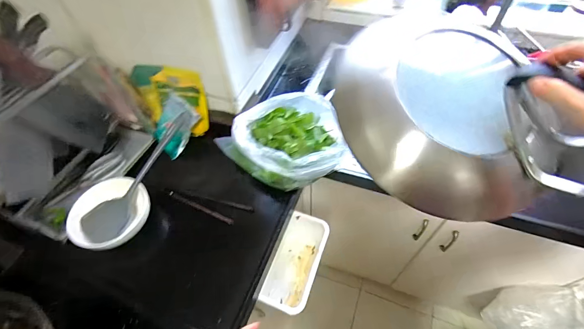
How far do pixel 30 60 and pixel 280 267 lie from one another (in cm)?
64.2

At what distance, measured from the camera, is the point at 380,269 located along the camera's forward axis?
3.937 ft

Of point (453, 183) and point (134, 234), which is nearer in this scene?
point (453, 183)

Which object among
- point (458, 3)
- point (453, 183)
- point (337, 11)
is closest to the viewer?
point (453, 183)

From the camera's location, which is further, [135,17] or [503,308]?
[503,308]

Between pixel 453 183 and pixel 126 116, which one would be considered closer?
pixel 453 183

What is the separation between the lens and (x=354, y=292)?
1234 mm

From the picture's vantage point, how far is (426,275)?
107.8 centimetres

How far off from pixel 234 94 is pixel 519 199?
57.3cm

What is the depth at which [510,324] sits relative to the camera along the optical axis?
768mm

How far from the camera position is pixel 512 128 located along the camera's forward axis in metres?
0.340

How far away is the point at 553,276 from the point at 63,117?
119.3 centimetres

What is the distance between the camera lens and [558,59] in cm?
29.0

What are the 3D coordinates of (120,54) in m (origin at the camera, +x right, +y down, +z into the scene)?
(-0.406, -0.262, 0.694)

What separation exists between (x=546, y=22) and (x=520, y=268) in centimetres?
71.9

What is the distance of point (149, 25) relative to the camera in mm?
646

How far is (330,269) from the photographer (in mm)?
1248

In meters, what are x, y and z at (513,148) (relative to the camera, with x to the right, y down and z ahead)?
(0.265, -0.019, 0.350)

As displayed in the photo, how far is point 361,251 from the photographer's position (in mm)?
1225

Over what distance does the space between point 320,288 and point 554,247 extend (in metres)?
0.785

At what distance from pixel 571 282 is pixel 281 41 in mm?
973

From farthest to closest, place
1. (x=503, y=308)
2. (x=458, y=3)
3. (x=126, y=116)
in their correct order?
(x=503, y=308) → (x=126, y=116) → (x=458, y=3)

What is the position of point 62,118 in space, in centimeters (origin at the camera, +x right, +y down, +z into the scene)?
(-42.8, -8.5, 54.5)
